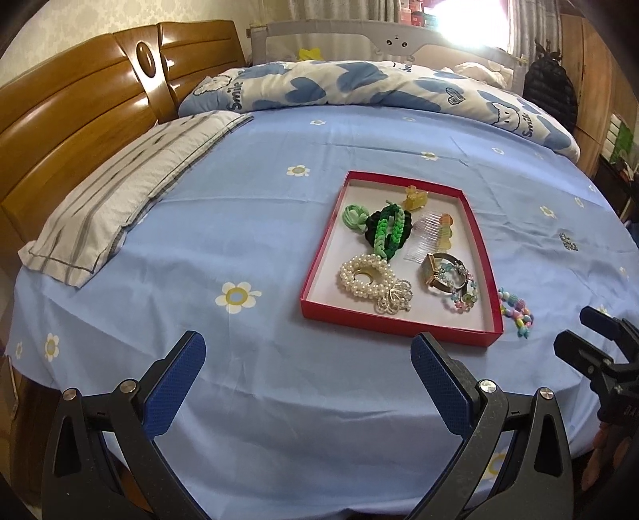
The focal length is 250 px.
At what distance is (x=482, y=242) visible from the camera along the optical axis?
0.269 metres

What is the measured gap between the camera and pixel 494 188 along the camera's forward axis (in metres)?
0.407

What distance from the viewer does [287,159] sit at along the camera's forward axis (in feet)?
1.643

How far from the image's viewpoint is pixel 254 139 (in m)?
0.603

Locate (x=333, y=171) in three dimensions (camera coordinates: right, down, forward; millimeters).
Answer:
(49, -177, 453)

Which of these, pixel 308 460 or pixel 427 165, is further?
pixel 427 165

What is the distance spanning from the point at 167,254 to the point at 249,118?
63.2cm

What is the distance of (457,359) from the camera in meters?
0.196

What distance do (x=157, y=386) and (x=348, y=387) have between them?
0.164 m

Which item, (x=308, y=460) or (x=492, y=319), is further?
(x=492, y=319)

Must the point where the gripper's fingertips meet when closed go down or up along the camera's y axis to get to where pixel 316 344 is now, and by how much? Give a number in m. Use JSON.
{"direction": "down", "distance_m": 0.040}

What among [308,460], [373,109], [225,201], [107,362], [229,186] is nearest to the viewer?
[308,460]

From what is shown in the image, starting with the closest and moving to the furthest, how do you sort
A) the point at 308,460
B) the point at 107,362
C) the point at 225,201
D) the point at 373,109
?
the point at 308,460 → the point at 107,362 → the point at 225,201 → the point at 373,109

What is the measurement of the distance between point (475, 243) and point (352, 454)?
30.3cm

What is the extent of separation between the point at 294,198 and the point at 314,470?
372 millimetres

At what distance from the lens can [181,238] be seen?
0.348m

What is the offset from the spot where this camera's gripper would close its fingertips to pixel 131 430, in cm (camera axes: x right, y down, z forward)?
(-4.8, 1.1, -8.8)

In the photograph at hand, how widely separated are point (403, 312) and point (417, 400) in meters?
0.096

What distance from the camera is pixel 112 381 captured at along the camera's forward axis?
185 mm

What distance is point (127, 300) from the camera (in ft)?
0.859

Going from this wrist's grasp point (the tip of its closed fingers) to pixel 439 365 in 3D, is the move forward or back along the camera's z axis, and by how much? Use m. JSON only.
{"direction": "back", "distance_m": 0.052}

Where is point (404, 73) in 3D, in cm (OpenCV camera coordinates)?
(39.4, -77.5, 73.2)

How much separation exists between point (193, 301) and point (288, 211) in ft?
0.638

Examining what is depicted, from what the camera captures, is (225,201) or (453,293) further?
(225,201)

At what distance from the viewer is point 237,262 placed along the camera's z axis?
0.998ft

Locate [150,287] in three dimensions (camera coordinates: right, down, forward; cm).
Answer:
(-20.7, 3.2, 27.7)

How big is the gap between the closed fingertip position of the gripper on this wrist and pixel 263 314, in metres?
0.126
